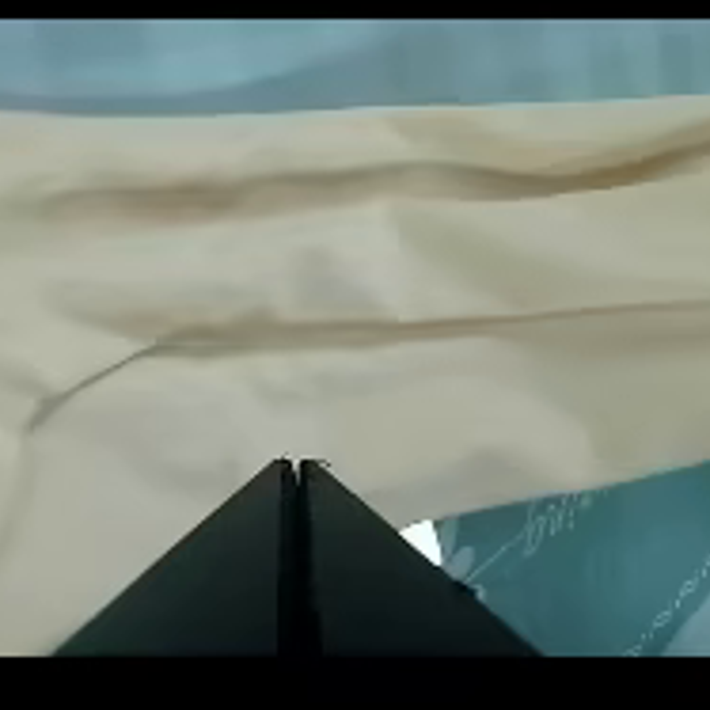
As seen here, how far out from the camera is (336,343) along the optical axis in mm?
357

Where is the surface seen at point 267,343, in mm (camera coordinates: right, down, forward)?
(-32, -4, 335)

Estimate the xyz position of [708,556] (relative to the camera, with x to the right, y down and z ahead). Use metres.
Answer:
(0.218, 0.124, 0.575)

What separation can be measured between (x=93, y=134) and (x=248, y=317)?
0.084 meters

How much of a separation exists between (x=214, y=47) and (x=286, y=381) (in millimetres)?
123

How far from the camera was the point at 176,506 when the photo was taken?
306mm

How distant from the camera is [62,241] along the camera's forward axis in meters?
0.277

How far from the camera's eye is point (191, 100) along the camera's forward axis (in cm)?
31.1

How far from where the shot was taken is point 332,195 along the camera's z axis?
355 millimetres

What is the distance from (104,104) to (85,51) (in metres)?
0.017

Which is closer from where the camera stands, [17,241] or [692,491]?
[17,241]

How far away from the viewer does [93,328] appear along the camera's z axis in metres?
0.285

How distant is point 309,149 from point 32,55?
0.365 ft

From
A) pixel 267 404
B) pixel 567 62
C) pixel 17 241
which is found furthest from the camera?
pixel 567 62

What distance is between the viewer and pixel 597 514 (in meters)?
0.490

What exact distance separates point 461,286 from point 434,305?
1.7 centimetres

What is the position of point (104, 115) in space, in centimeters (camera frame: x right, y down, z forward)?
(-8.0, -7.7, 28.8)

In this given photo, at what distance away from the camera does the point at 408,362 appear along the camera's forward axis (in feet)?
1.257

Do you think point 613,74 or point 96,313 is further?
point 613,74

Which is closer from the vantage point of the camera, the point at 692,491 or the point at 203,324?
the point at 203,324

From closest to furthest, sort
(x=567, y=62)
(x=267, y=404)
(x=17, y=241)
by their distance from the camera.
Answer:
(x=17, y=241) → (x=267, y=404) → (x=567, y=62)

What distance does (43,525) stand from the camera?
10.73 inches

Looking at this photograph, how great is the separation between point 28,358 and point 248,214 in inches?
3.87
